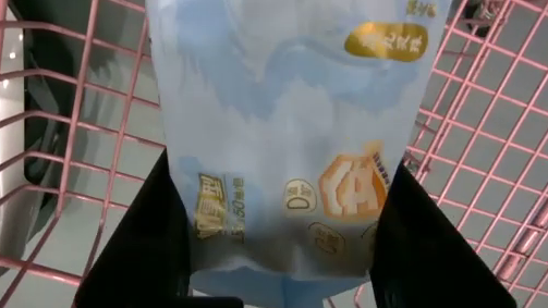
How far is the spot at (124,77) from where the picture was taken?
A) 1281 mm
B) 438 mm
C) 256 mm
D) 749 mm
D
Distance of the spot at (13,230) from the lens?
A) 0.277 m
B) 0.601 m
B
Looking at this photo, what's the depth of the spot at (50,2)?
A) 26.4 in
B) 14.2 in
A
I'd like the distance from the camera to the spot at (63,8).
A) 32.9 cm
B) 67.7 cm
B
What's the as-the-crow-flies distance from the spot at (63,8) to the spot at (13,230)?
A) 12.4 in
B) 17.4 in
B
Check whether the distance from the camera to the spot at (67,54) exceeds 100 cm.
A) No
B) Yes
A
